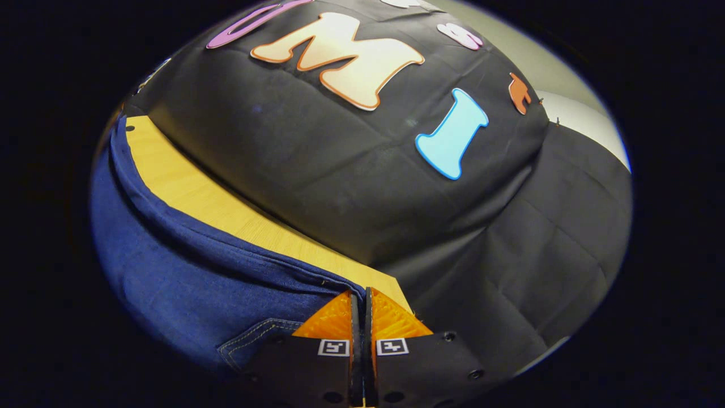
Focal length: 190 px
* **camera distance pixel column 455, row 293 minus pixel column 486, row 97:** 23.2 centimeters
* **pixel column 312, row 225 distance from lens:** 42.0 centimeters
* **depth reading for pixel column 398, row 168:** 39.0 centimeters
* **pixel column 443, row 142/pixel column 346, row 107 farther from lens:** Pixel column 443, row 142
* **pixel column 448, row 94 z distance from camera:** 35.0 centimeters
